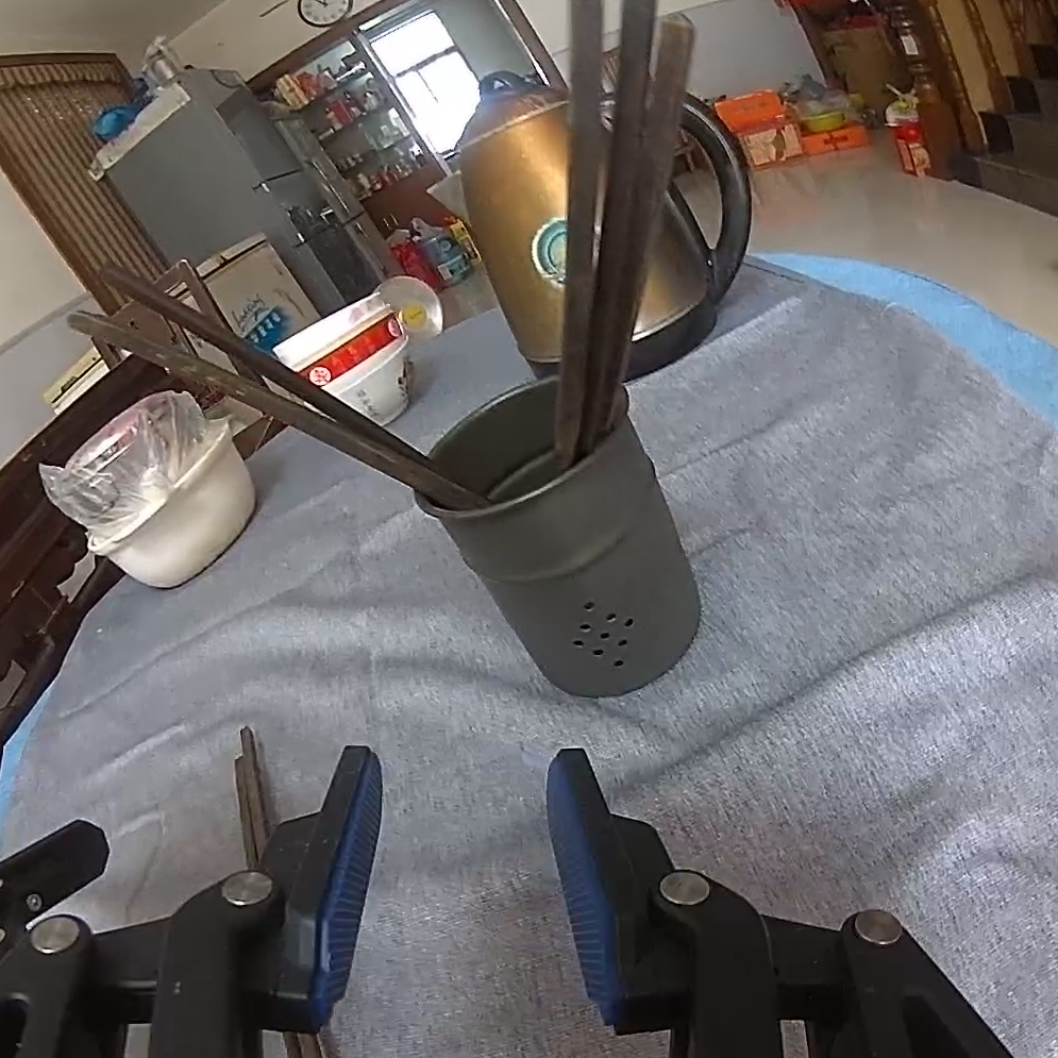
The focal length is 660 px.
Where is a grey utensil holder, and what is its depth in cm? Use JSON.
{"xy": [578, 554], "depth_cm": 20.3}
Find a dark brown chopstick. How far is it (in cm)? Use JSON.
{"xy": [424, 482], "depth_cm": 21.8}
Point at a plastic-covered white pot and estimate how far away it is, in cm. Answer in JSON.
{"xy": [206, 510], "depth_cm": 55.1}
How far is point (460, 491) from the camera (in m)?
0.219
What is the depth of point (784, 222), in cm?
218.0
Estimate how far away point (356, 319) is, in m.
0.531
